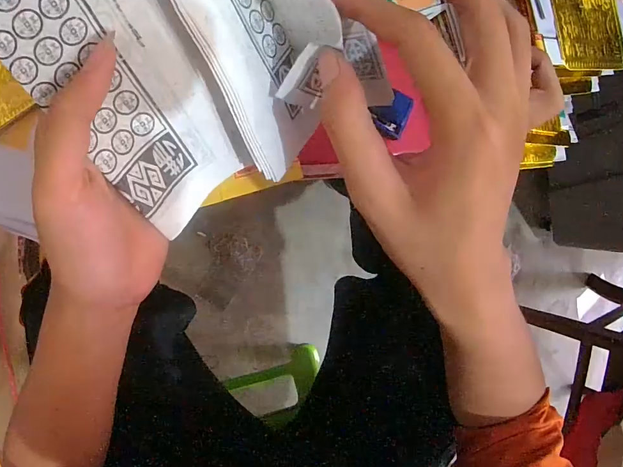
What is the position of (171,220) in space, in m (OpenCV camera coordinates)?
(-0.071, -0.006, 0.192)

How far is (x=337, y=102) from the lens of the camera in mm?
154

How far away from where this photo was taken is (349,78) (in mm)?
154

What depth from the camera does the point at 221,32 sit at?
14.4cm

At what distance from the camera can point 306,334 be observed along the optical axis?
793 mm

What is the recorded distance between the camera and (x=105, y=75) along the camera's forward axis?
120 millimetres

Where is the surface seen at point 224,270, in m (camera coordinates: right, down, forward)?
(-0.166, 0.072, 0.747)

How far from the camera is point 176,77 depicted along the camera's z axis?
0.15 m

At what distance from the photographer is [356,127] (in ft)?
0.51

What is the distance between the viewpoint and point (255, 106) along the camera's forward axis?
171 mm

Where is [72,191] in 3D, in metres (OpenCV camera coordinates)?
(-0.087, -0.014, 0.124)

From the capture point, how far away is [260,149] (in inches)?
7.21
